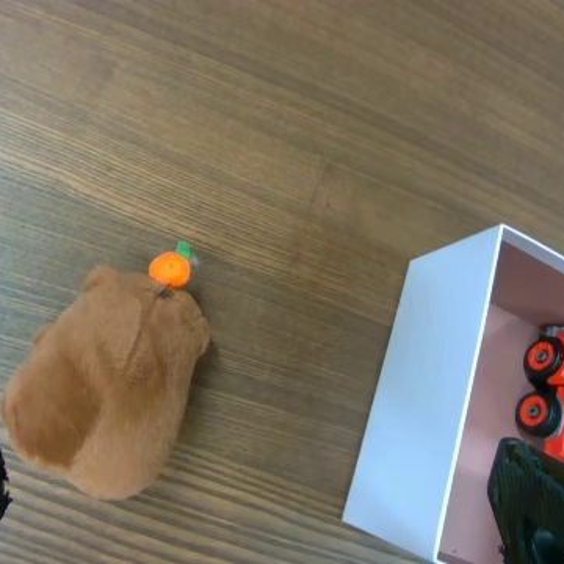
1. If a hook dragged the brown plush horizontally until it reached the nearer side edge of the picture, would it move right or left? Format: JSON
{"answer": "left"}
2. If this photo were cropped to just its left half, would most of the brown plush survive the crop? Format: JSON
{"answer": "yes"}
